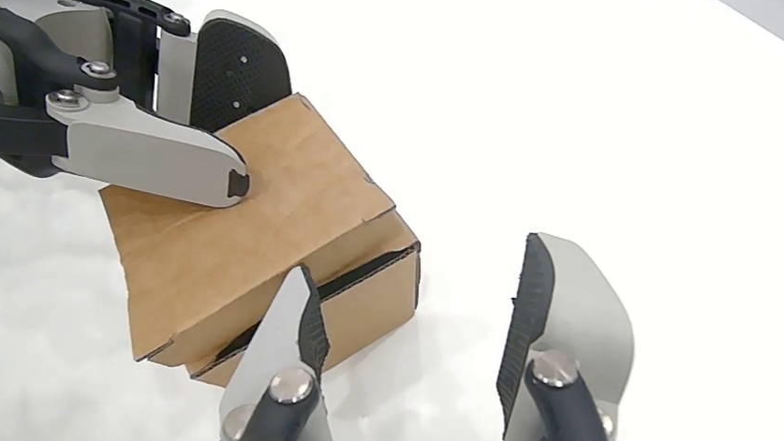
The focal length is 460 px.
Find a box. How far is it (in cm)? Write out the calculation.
Location: (203, 271)
Endpoints: (129, 322), (384, 193)
Size in the image = √((384 − 129)² + (322 − 193)²) = 286 px
True size ≈ 8.5 cm
Distance = focal length × true size / size in the image = 460 × 8.5 / 286 = 13.7 cm
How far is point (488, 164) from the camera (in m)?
0.261
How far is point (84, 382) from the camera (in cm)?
21.6
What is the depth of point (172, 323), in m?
0.135
